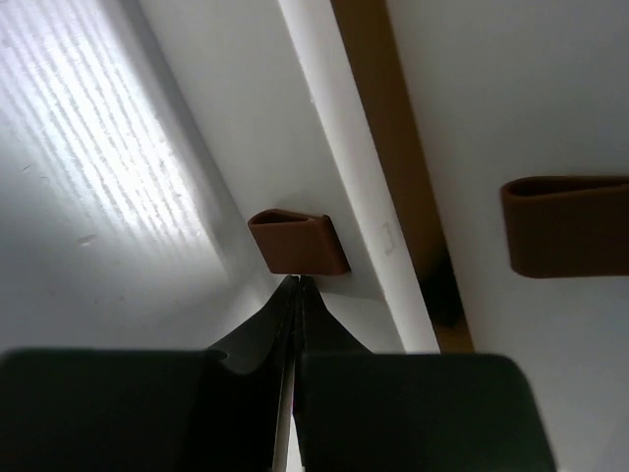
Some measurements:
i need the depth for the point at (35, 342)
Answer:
Depth: 0.124 meters.
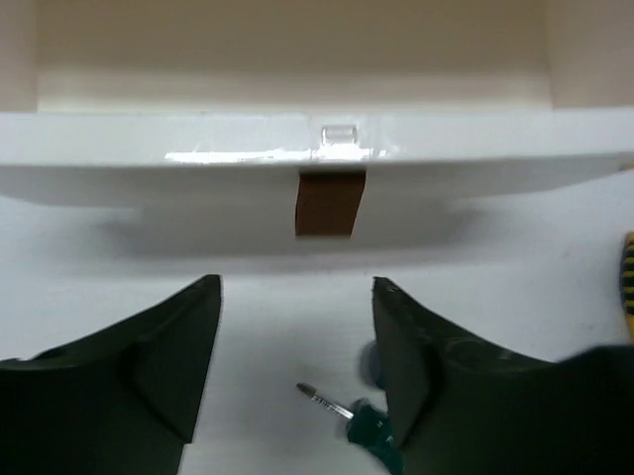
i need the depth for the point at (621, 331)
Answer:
Depth: 0.266 meters.
